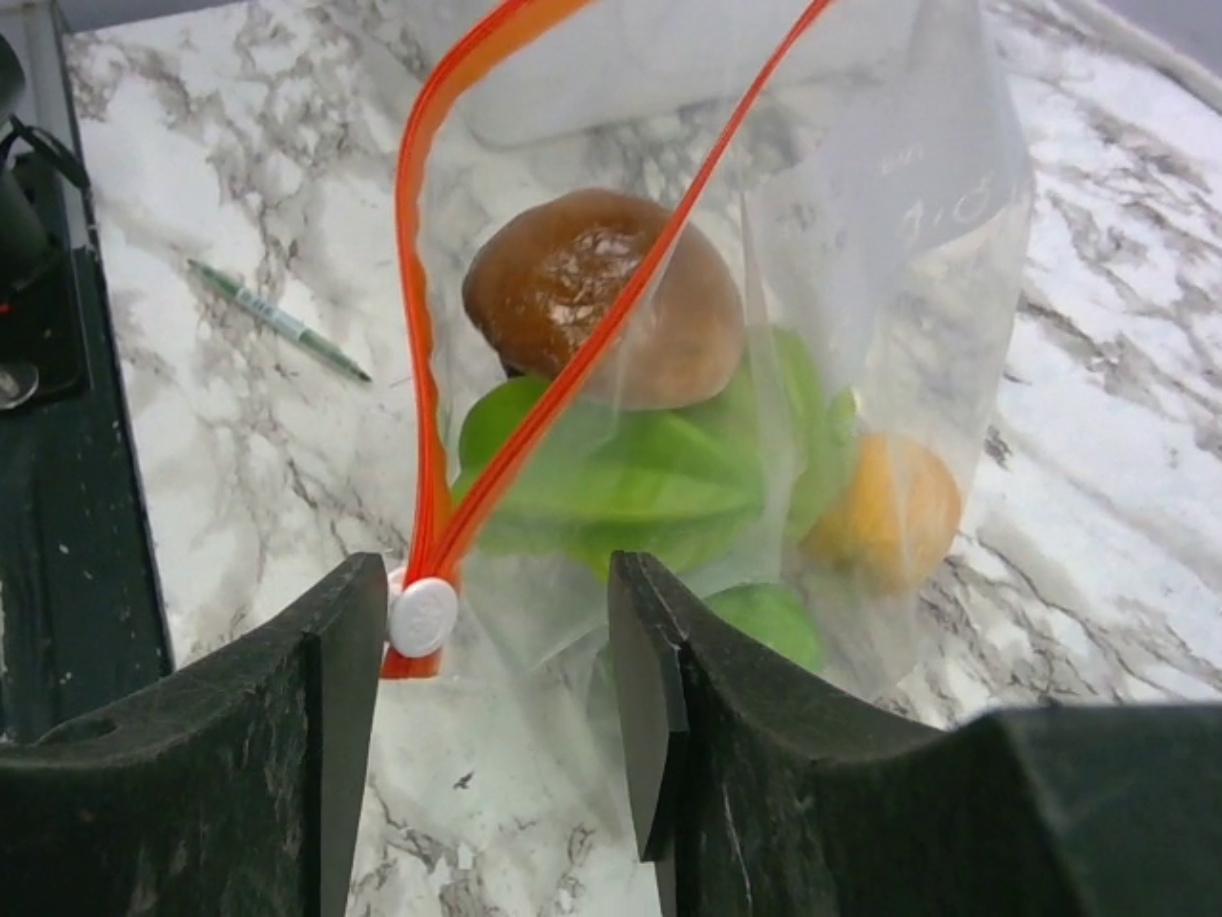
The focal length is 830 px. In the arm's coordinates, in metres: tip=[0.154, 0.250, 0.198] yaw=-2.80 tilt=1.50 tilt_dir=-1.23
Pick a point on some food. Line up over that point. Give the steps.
Food: pixel (550, 272)
Where the gripper would land: (505, 812)
Error right in the picture ≈ 0.013 m
Error up in the picture ≈ 0.095 m
Picture right, in the arm's axes = (cos(yaw), sin(yaw)) = (cos(-2.80), sin(-2.80)) = (-0.942, -0.335)
Picture up, in the arm's axes = (-sin(yaw), cos(yaw)) = (0.335, -0.942)
Move = error right · picture right + error up · picture up = 0.013 · (-0.942, -0.335) + 0.095 · (0.335, -0.942) = (0.020, -0.094) m
Target = tip + move = (0.154, 0.250) + (0.020, -0.094) = (0.174, 0.156) m
Distance to move = √(0.020² + (-0.094)²) = 0.096 m
Lined up to begin with (within 0.02 m)? 0.096 ≥ 0.02, so no
